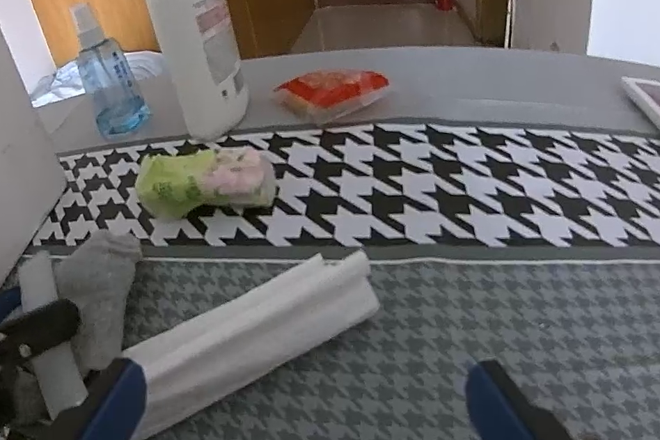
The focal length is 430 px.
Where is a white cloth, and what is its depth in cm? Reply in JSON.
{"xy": [209, 356], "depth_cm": 15.1}
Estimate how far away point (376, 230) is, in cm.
21.3
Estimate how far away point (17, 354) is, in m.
0.13
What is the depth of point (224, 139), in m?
0.31
